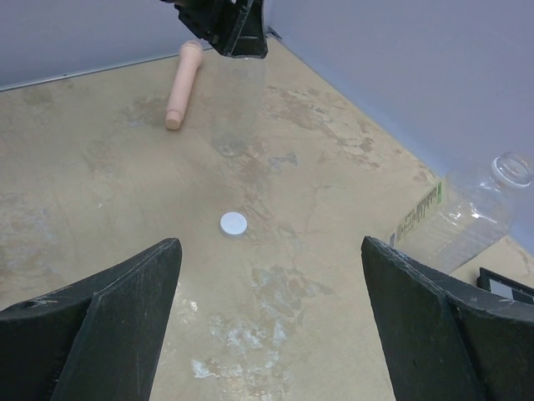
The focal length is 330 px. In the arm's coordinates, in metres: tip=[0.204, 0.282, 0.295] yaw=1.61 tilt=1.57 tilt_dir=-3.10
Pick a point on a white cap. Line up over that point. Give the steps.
White cap: pixel (232, 221)
Where the gripper would land: (221, 379)
Gap right in the picture ≈ -0.007 m, ignoring height (the point only appears right of the landing spot because of the viewpoint)
Gap up in the picture ≈ 0.201 m
Picture right, in the arm's axes = (cos(yaw), sin(yaw)) = (cos(1.61), sin(1.61)) = (-0.039, 0.999)
Picture up, in the arm's axes = (-sin(yaw), cos(yaw)) = (-0.999, -0.039)
Move = gap right * picture right + gap up * picture up = -0.007 * (-0.039, 0.999) + 0.201 * (-0.999, -0.039) = (-0.201, -0.015) m
Target = tip + move = (0.204, 0.282) + (-0.201, -0.015) = (0.003, 0.267) m
Length of the move = sqrt((-0.201)^2 + (-0.015)^2) = 0.202 m
Lined up before moving (within 0.02 m)? 0.202 >= 0.02, so no
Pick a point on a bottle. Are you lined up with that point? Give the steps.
Bottle: pixel (465, 213)
Where the gripper would land: (221, 379)
Gap right in the picture ≈ 0.241 m
Gap up in the picture ≈ 0.142 m
Picture right, in the arm's axes = (cos(yaw), sin(yaw)) = (cos(1.61), sin(1.61)) = (-0.039, 0.999)
Picture up, in the arm's axes = (-sin(yaw), cos(yaw)) = (-0.999, -0.039)
Move = gap right * picture right + gap up * picture up = 0.241 * (-0.039, 0.999) + 0.142 * (-0.999, -0.039) = (-0.151, 0.235) m
Target = tip + move = (0.204, 0.282) + (-0.151, 0.235) = (0.053, 0.517) m
Length of the move = sqrt((-0.151)^2 + 0.235^2) = 0.279 m
Lined up (within 0.02 m)? 0.279 >= 0.02, so no
